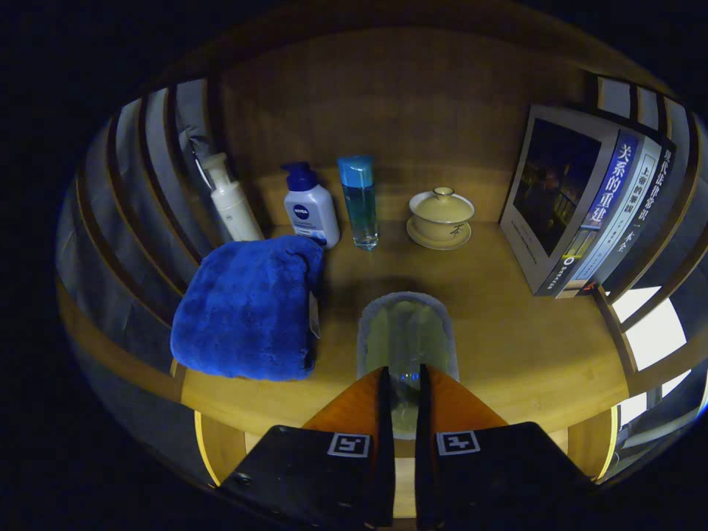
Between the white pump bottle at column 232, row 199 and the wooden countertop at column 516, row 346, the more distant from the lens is the white pump bottle.
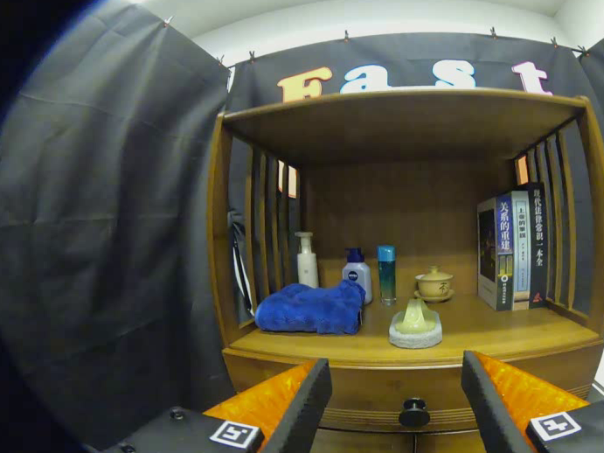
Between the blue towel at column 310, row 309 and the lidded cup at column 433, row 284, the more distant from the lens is the lidded cup.
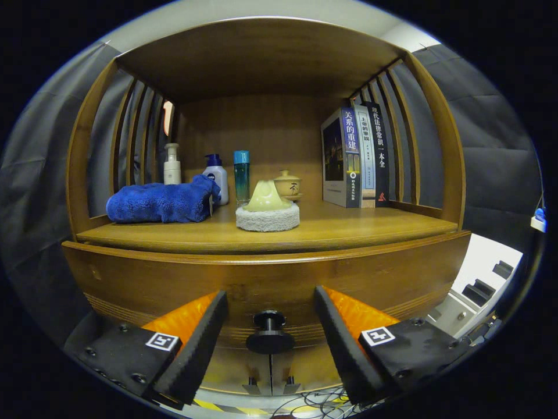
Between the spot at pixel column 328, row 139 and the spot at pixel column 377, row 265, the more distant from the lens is the spot at pixel column 328, row 139.
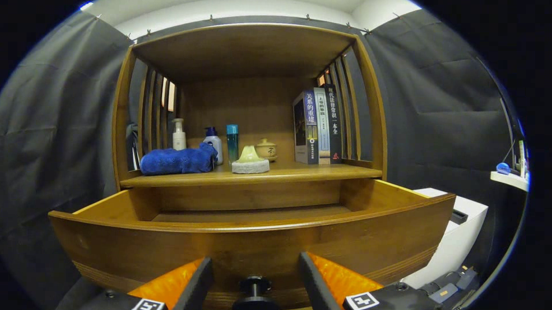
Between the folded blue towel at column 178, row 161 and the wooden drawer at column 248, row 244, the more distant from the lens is the folded blue towel.
